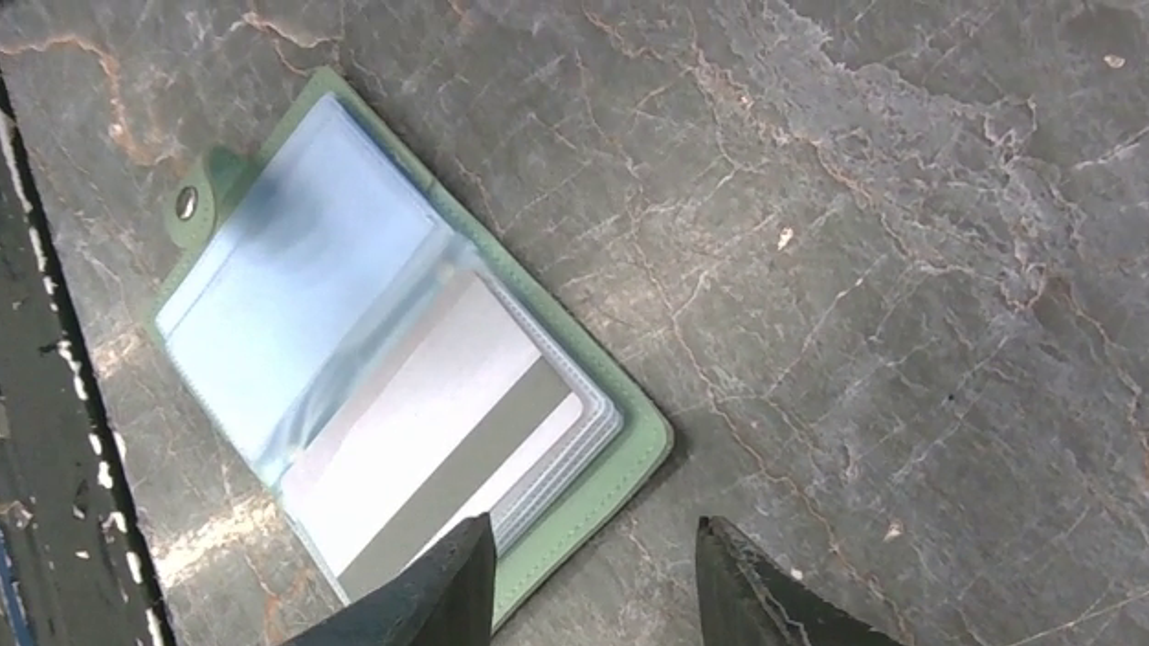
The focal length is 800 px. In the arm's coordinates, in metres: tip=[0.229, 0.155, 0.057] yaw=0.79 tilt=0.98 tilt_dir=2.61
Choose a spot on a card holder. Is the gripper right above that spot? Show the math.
Card holder: pixel (287, 303)
Where the gripper would land: (666, 519)
Error right in the picture ≈ -0.112 m
Error up in the picture ≈ 0.061 m
Picture right, in the arm's axes = (cos(yaw), sin(yaw)) = (cos(0.79), sin(0.79)) = (0.704, 0.710)
Picture up, in the arm's axes = (-sin(yaw), cos(yaw)) = (-0.710, 0.704)
Move = error right × picture right + error up × picture up = -0.112 × (0.704, 0.710) + 0.061 × (-0.710, 0.704) = (-0.122, -0.037) m
New position = tip + move = (0.229, 0.155) + (-0.122, -0.037) = (0.107, 0.118) m
Length of the move = √((-0.122)² + (-0.037)²) = 0.127 m
Lined up (within 0.02 m)? 0.127 ≥ 0.02, so no
